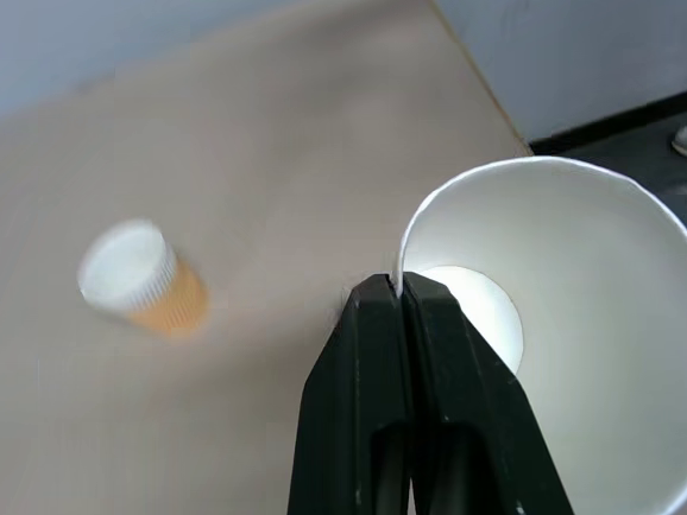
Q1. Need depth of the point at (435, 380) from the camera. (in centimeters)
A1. Around 6.3 centimeters.

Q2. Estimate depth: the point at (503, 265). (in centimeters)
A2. Around 14.1 centimeters.

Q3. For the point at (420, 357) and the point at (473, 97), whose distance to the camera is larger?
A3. The point at (473, 97).

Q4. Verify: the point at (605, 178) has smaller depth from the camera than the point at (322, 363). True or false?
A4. False.

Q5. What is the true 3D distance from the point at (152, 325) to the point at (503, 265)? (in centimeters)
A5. Around 31.8 centimeters.

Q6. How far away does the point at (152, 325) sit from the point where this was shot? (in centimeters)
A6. Around 38.1 centimeters.

